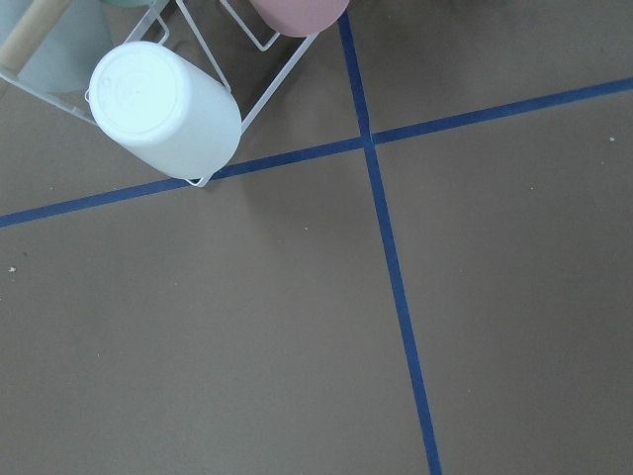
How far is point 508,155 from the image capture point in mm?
392

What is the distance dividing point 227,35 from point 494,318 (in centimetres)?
34.1

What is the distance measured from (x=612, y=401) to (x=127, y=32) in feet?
1.754

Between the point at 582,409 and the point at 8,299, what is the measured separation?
52.5cm

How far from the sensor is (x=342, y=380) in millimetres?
405

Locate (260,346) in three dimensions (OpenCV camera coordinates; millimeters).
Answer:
(-50, 95, 412)

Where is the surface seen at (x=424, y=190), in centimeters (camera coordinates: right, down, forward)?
(9.3, -4.3, 39.8)

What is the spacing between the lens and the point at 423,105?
15.66 inches

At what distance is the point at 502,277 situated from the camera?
0.393m

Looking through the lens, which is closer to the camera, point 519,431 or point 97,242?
point 519,431

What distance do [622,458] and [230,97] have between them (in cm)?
43.0

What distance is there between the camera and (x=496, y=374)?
15.50 inches

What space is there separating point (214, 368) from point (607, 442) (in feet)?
1.129

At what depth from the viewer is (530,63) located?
390 millimetres

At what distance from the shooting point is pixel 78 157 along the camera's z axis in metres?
0.426

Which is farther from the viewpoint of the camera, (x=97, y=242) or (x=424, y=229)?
(x=97, y=242)

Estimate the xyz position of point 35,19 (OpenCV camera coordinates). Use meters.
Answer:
(-0.150, -0.117, 0.243)

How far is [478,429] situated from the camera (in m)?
0.395

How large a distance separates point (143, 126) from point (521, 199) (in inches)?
11.96

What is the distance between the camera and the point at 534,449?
39.1 cm
